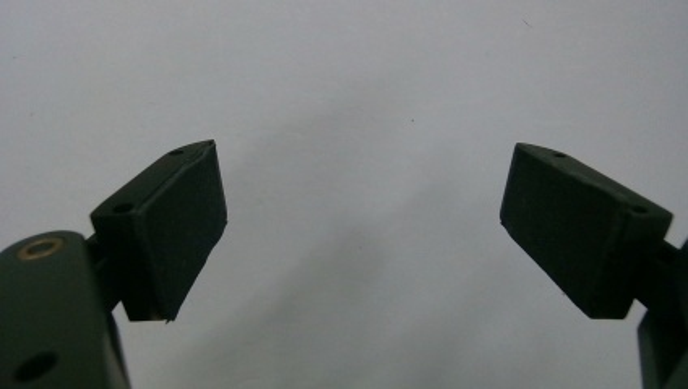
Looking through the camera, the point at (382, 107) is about 17.2 cm away.
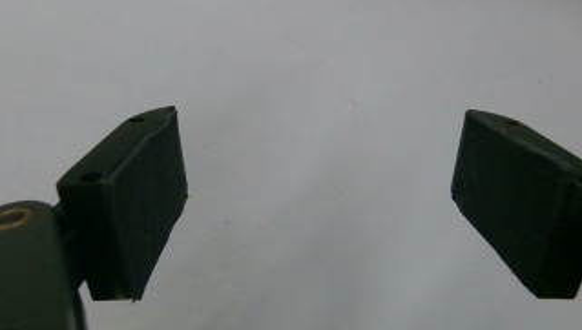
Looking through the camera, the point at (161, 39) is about 22.4 cm away.
